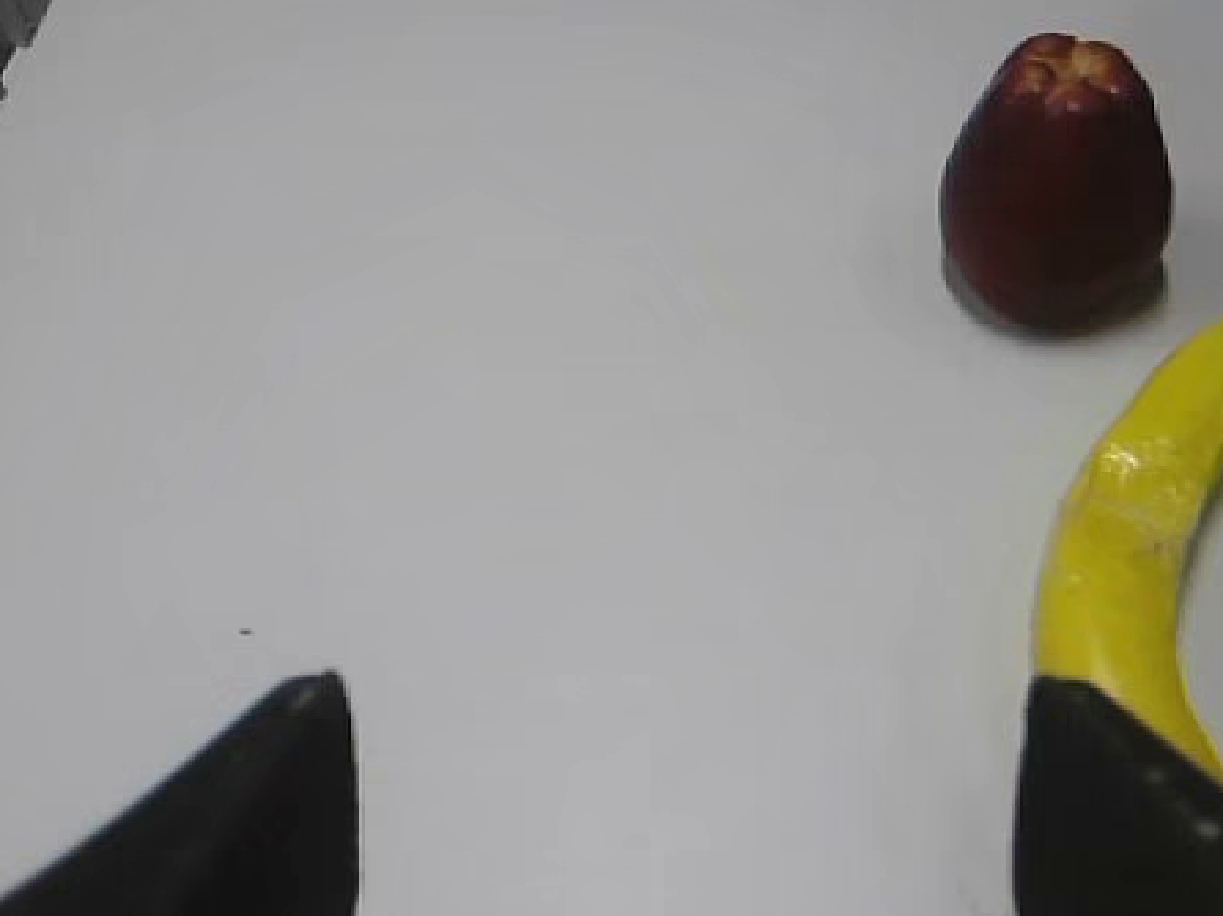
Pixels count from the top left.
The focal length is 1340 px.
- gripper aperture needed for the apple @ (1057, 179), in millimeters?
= 68
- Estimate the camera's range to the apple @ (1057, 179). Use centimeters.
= 40.6
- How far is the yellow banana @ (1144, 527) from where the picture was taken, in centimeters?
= 35.0
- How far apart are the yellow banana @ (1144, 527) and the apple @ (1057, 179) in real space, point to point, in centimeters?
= 11.5
